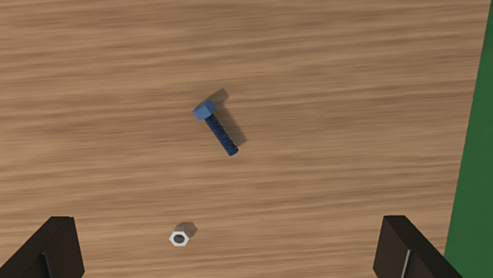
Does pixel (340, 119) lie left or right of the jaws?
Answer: From what I can see, right.
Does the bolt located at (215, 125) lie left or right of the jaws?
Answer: From what I can see, left.
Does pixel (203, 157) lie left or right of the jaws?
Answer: From what I can see, left.
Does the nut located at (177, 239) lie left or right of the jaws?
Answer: From what I can see, left.
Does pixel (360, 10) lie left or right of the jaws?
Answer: From what I can see, right.
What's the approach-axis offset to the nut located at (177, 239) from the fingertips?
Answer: 17 cm ahead.
